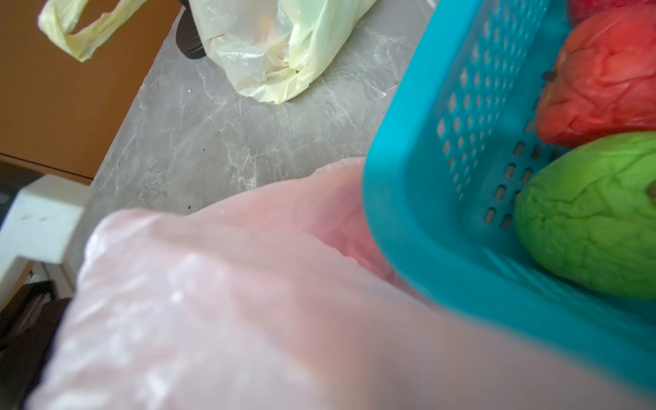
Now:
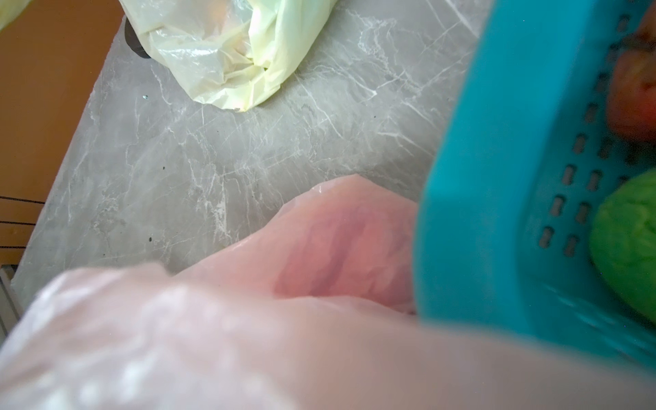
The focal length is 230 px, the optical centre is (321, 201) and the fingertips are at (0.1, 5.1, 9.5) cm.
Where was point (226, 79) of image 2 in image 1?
[266, 78]
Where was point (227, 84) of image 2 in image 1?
[266, 82]
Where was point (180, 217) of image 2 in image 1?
[216, 189]
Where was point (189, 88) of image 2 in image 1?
[237, 83]
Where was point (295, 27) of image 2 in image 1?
[325, 39]
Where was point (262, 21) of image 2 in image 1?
[300, 34]
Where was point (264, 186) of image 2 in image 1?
[289, 165]
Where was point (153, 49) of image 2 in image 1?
[213, 51]
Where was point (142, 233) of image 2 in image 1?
[182, 202]
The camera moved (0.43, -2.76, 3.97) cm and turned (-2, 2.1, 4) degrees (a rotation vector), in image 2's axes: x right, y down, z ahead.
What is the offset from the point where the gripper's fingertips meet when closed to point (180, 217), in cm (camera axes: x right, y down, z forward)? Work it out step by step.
In image 1: (216, 189)
Lens distortion: small, but non-square pixels can throw off triangulation
Depth by eye ≈ 22.3 cm
Right of the camera ≈ -13.7 cm
Down from the camera ≈ 1.4 cm
From the fingertips = (right, down, depth) - fingertips = (-13.7, 1.4, 22.3) - (0.1, 5.1, 9.5) = (-13.8, -3.7, 12.8) cm
Between the fingers? no
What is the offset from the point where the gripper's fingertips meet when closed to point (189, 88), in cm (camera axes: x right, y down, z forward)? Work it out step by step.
In image 1: (237, 83)
Lens distortion: small
With the camera's turn undone = (237, 83) rotated by (2, -2.1, -4) degrees = (217, 78)
Shift in x = 217 - 189 = 28 px
Pixels from centre = 217 - 321 = -104 px
Depth = (focal length * move right - pixels from centre * move ahead) / shift = (230 * 0.43 - (-104) * 3.97) / 28 = (98.9 - (-412.88)) / 28 = 511.78 / 28 = 18.3 cm
Right of the camera ≈ -10.5 cm
Down from the camera ≈ -8.4 cm
From the fingertips = (right, down, depth) - fingertips = (-10.5, -8.4, 18.3) - (0.1, 5.1, 9.5) = (-10.6, -13.5, 8.8) cm
Between the fingers? no
